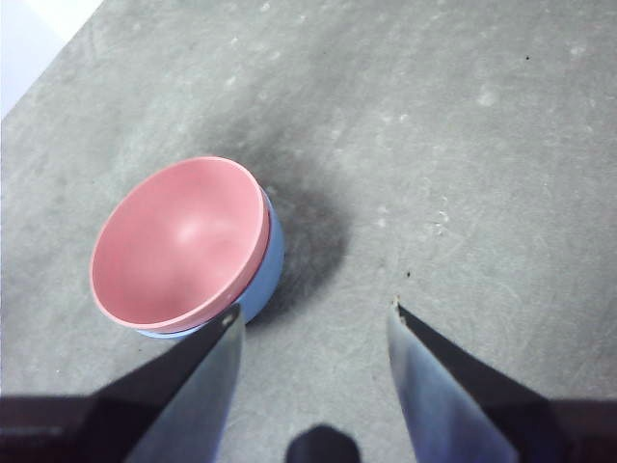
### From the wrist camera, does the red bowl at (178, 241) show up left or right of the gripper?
left

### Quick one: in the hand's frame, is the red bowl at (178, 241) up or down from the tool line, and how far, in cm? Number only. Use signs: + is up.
-8.9

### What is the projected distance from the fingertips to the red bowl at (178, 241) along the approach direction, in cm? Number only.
27.0

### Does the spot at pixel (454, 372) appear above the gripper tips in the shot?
no

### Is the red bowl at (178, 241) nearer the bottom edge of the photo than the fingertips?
no

